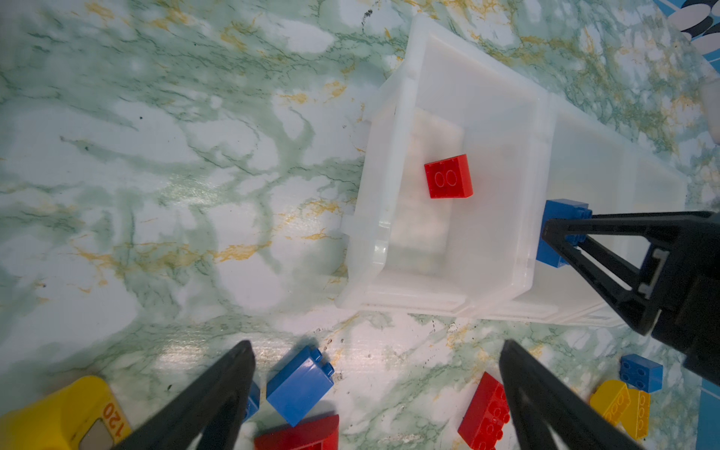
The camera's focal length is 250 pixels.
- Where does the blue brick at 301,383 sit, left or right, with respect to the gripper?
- Confirmed: left.
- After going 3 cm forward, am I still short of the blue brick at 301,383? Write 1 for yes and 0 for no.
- 1
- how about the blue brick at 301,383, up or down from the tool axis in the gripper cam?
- Down, as the camera sees it.
